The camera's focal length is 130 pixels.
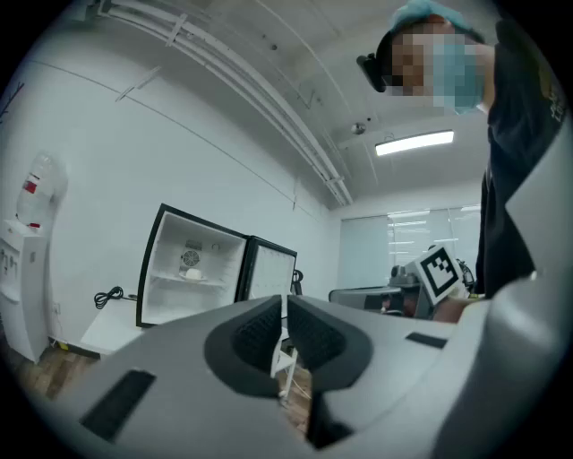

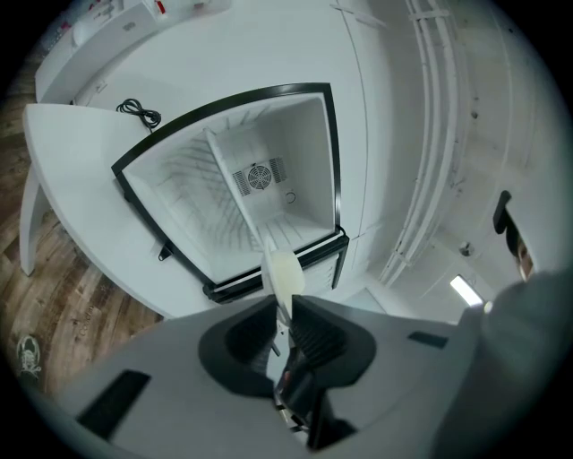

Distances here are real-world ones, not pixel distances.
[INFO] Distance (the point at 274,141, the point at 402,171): 185.2 cm
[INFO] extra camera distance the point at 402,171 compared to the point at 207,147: 100.6 cm
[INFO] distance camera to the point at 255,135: 36.8 cm
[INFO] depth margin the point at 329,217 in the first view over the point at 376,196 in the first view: 55.7 cm
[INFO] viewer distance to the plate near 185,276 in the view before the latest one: 46.4 cm
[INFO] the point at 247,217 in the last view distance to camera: 34.3 cm
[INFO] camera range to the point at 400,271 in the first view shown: 16.9 cm
